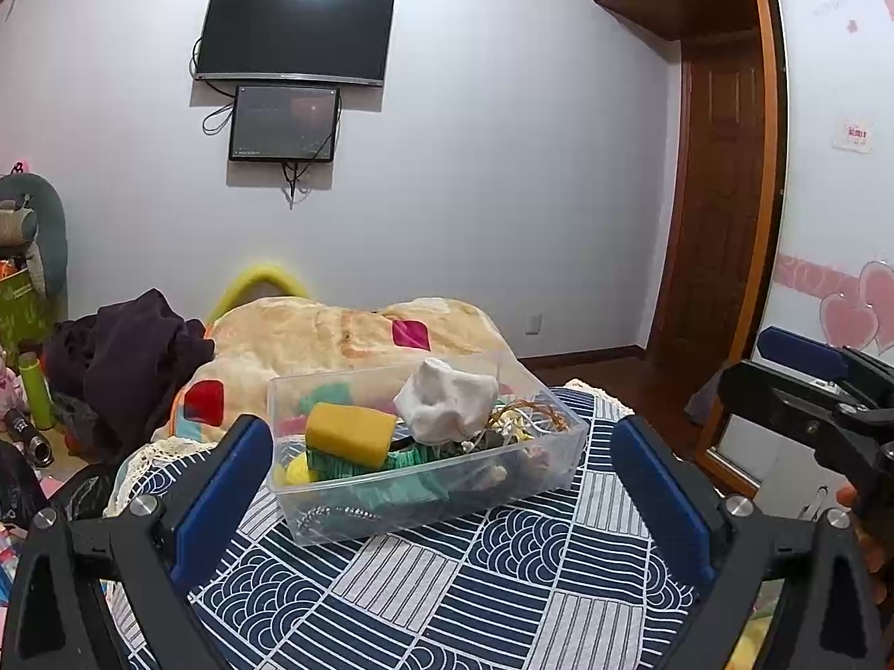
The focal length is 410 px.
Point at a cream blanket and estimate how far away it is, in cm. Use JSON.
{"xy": [265, 339], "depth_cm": 78.1}
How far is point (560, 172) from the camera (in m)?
1.866
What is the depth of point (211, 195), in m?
1.336
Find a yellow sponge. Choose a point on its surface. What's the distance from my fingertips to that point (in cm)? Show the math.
Where the fingertips would meet: at (443, 410), depth ≈ 13.1 cm
Yellow sponge: at (358, 435), depth ≈ 28.4 cm
Forward = object depth - fingertip depth = 28.4 - 13.1 = 15.3 cm
Right of the fingertips ≈ -6.1 cm
Down from the fingertips ≈ 6.1 cm
Straight-line distance = √(forward² + right² + down²) = √(15.3² + (-6.1)² + 6.1²) = 17.6 cm
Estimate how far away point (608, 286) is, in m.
2.203
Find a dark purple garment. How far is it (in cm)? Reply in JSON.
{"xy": [124, 360], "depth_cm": 55.4}
